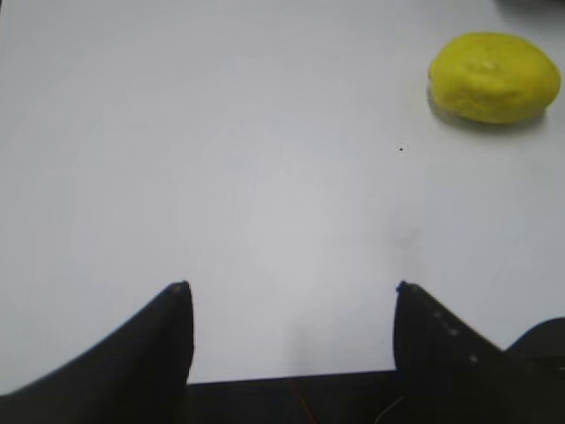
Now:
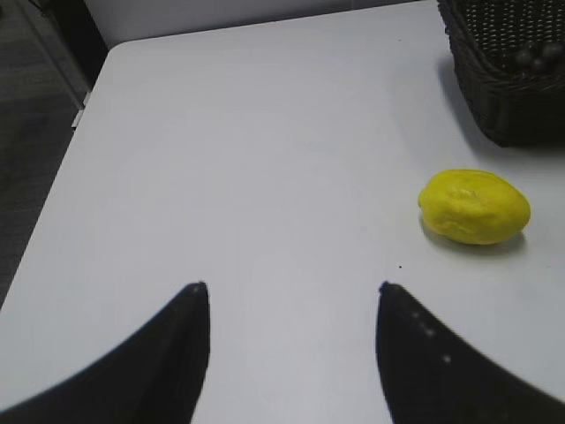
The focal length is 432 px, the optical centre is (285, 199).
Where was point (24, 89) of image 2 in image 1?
out of view
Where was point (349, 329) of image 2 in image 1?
[342, 222]
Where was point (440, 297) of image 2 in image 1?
[443, 184]
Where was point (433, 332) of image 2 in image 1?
on the gripper
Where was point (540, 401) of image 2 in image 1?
on the gripper
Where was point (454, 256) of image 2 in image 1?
[462, 136]
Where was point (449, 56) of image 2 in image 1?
out of view
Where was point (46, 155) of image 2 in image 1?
out of view
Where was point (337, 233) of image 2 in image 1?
[332, 111]
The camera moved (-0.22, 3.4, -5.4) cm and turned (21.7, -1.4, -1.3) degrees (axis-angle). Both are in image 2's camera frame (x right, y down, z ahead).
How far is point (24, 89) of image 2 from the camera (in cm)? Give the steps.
In image 1: out of view, so can't triangulate
Estimated depth ~ 197.2 cm
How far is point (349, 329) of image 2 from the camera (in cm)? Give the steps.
In image 1: (342, 222)
Lens distortion: small
Corrected for the turn = (342, 222) rotated by (-21.7, 1.4, 1.3) degrees = (357, 400)
Parallax in y = 400 - 329 = 71 px
Pixels from centre = 400 - 199 = 201 px
Depth = (focal length * move down - pixels from centre * move ahead) / parallax = (432 * 3.4 - 201 * (-5.4)) / 71 = (1468.8 - (-1085.4)) / 71 = 2554.2 / 71 = 36.0 cm
